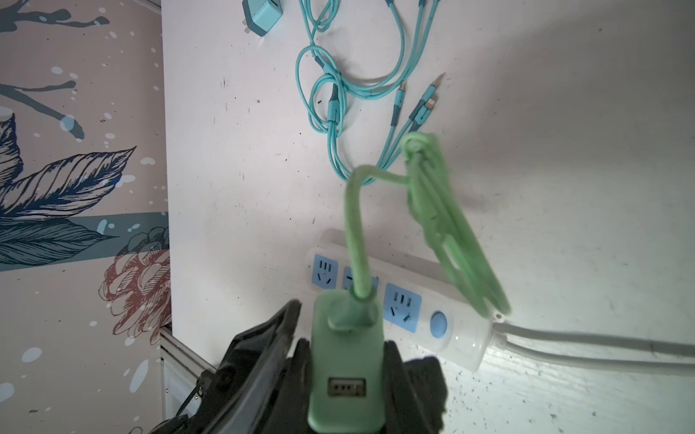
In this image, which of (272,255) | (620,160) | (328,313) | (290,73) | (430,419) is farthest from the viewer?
(272,255)

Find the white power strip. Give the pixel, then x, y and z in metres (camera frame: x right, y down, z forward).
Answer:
(402, 306), at (0.051, 0.080, 0.223)

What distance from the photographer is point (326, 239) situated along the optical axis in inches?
11.91

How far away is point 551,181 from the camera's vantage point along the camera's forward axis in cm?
18.2

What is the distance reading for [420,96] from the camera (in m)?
0.231

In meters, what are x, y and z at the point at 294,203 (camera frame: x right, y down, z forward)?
(-0.070, -0.012, 0.331)

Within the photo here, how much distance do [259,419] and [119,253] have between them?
0.662 m

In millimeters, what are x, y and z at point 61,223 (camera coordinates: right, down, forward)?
(-546, 18, 465)

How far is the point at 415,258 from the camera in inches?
9.56

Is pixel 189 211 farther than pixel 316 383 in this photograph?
Yes

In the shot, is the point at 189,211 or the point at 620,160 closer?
the point at 620,160

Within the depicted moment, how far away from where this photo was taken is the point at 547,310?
0.187 metres

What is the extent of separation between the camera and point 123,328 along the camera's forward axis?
55.0cm

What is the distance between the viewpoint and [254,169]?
1.223ft

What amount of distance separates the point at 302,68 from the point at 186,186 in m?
0.351

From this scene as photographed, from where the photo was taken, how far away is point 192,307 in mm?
511

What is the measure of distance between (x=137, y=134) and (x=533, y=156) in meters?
0.728

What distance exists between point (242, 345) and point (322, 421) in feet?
0.227

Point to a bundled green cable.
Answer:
[444,225]
